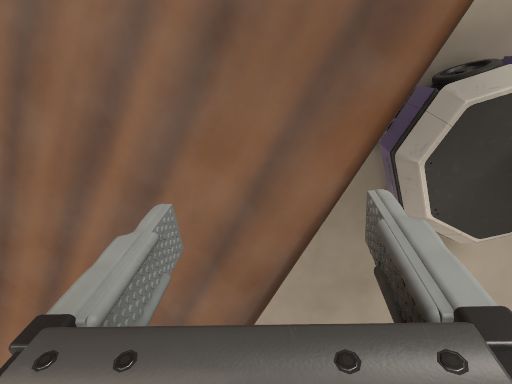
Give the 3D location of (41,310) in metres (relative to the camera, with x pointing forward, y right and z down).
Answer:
(0.255, -0.182, 0.101)

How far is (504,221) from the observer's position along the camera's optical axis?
83.3 centimetres

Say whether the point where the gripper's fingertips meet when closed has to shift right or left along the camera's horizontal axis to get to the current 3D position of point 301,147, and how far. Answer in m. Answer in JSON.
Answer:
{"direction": "right", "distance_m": 0.021}

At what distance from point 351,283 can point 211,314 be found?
115.6cm

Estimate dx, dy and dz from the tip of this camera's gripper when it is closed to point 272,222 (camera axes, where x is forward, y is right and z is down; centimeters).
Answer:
(4.9, 0.5, 0.6)

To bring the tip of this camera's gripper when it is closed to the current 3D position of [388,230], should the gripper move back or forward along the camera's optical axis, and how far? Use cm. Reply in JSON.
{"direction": "back", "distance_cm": 4.3}

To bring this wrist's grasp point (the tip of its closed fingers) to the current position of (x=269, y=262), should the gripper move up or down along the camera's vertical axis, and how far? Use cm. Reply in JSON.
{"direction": "down", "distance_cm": 3.6}

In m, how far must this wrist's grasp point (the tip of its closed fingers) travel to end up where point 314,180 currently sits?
0.051

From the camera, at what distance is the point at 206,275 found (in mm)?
225

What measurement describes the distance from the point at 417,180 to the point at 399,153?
0.088 m

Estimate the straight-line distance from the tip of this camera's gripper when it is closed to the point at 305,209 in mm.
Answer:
51

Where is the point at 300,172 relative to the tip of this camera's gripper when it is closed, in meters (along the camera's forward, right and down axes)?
(0.033, 0.021, -0.027)

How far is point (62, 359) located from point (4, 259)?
23.3 centimetres

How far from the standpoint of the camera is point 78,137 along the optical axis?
0.615ft

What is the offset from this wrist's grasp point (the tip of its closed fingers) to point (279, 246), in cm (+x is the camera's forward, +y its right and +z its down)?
(5.7, 1.0, 2.3)

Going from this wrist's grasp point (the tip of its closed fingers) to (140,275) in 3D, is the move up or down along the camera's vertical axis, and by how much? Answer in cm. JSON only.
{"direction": "down", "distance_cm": 1.8}

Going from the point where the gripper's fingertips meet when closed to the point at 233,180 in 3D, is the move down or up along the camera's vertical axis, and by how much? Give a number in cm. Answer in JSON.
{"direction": "up", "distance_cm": 2.2}

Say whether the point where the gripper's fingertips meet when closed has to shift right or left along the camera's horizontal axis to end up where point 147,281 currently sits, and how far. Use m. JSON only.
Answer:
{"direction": "left", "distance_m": 0.051}

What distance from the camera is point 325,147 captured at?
0.178 m

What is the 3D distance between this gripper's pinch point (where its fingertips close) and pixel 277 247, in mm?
63
